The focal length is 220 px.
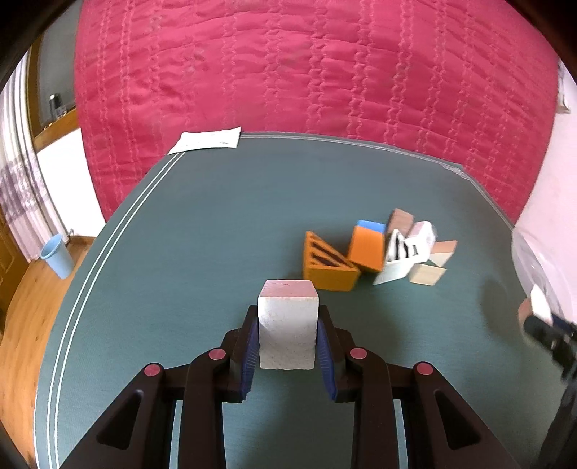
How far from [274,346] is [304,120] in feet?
1.646

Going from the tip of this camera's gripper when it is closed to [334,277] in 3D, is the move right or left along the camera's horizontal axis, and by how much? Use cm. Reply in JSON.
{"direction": "right", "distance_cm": 3.6}

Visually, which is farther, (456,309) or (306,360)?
(456,309)

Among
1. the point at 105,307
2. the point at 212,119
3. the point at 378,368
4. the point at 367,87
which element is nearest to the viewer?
the point at 378,368

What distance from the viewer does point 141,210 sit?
255 millimetres

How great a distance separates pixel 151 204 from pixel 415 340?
0.352 metres

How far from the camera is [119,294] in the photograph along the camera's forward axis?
167mm

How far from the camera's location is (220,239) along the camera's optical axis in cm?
22.5

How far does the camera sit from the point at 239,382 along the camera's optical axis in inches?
2.65

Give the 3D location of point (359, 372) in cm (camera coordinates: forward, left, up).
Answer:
(7.0, -2.5, -4.4)

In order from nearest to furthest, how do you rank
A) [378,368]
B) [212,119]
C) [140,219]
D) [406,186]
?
[378,368] → [140,219] → [406,186] → [212,119]

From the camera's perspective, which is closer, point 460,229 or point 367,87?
point 460,229

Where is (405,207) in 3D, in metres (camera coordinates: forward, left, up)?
(0.291, -0.169, 0.067)

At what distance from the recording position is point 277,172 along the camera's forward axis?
1.080 ft

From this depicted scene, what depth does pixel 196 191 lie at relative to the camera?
0.942 ft

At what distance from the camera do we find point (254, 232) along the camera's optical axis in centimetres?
23.5

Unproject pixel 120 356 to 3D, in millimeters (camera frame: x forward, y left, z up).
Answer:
(128, 139, -84)

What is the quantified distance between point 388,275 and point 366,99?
451mm

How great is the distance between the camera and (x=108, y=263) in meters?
0.190

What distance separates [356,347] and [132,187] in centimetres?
73.7

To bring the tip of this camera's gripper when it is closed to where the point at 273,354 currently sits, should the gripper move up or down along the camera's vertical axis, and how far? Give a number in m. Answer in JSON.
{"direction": "down", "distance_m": 0.019}

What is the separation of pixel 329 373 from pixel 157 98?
64.0 cm

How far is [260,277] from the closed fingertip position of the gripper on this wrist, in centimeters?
7.1

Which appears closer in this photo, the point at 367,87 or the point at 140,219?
the point at 140,219

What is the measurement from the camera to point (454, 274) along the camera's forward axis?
0.683 feet

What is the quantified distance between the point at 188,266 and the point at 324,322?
5.93 inches

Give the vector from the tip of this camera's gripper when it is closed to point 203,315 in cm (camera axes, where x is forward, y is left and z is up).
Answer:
(3.5, 6.9, -1.5)
